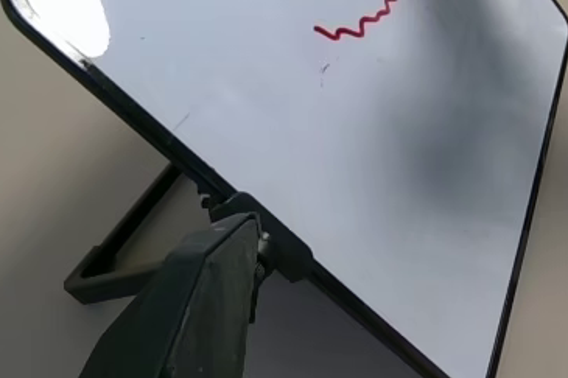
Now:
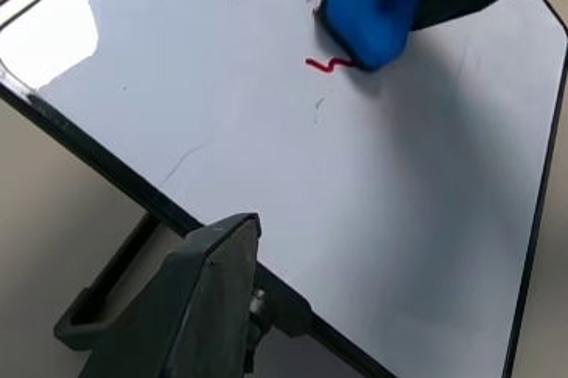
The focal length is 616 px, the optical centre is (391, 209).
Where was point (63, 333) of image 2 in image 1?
[72, 286]
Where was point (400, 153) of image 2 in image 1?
[403, 121]
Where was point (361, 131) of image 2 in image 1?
[366, 97]
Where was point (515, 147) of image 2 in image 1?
[515, 125]
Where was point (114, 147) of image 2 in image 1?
[132, 91]
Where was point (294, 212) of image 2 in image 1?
[300, 166]
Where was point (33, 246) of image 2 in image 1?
[46, 206]
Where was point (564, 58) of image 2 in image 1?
[564, 47]
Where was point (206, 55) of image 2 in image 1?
[219, 14]
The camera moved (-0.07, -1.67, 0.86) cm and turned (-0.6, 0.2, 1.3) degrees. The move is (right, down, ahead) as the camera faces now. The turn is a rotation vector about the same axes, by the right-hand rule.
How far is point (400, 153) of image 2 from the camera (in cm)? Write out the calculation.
Match in image 1: (403, 121)
Lens distortion: small
With the camera's turn undone = (403, 121) rotated by (0.6, -0.2, -1.3) degrees = (399, 114)
Parallax in y = 114 - 153 = -39 px
Pixels from centre = 114 - 209 = -95 px
Depth = (focal length · move down - pixels from centre · move ahead) / parallax = (616 · (-1.67) - (-95) · 0.86) / (-39) = (-1028.72 - (-81.7)) / (-39) = -947.02 / (-39) = 24.3 cm
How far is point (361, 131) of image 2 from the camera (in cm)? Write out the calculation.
Match in image 1: (366, 97)
Lens distortion: small
With the camera's turn undone = (366, 97) rotated by (0.6, -0.2, -1.3) degrees = (361, 91)
Parallax in y = 91 - 131 = -40 px
Pixels from centre = 91 - 209 = -118 px
Depth = (focal length · move down - pixels from centre · move ahead) / parallax = (616 · (-1.67) - (-118) · 0.86) / (-40) = (-1028.72 - (-101.48)) / (-40) = -927.24 / (-40) = 23.2 cm
